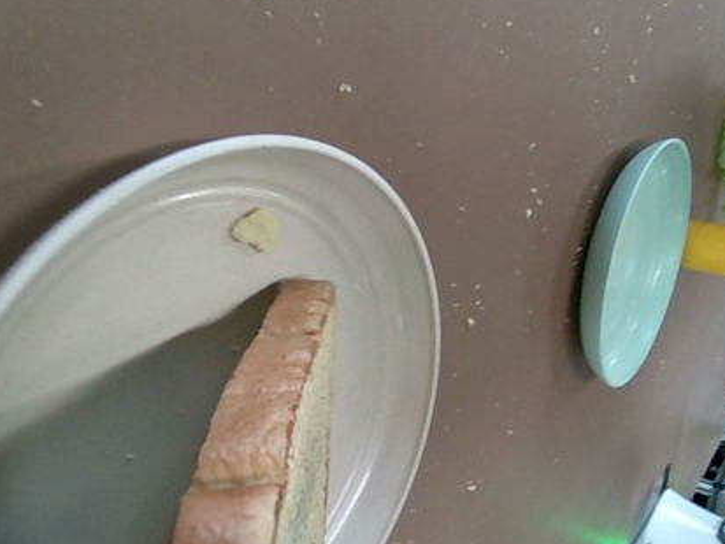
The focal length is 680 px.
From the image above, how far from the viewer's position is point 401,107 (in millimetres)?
275

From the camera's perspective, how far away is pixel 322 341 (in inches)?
7.47

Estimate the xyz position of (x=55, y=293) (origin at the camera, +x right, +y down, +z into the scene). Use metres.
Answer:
(-0.074, 0.006, 0.170)

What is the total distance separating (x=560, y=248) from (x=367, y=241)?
22.4 centimetres

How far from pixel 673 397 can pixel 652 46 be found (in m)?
0.542

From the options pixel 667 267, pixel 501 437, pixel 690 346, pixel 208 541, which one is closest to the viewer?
pixel 208 541

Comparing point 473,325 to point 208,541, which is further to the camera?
point 473,325

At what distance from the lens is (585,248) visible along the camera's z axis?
469 millimetres

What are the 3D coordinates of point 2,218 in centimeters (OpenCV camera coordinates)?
(-8.3, -1.2, 16.6)

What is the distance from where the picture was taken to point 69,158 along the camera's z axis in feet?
0.576

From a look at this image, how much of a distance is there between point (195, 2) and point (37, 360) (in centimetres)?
10.4

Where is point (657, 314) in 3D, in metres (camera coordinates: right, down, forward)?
(0.264, 0.038, 0.586)

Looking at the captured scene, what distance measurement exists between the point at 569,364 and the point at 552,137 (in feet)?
0.628

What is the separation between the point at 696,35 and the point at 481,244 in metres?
0.365

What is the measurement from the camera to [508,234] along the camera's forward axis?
37.0 centimetres

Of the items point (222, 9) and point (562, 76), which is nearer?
point (222, 9)

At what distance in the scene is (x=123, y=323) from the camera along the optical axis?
0.621 feet

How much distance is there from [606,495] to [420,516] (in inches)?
16.27

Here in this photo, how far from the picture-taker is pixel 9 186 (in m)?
0.166

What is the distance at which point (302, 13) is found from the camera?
0.739ft

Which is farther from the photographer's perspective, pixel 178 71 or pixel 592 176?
pixel 592 176

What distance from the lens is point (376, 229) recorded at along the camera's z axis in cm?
24.8

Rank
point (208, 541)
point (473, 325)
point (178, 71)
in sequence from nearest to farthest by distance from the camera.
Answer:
point (208, 541), point (178, 71), point (473, 325)
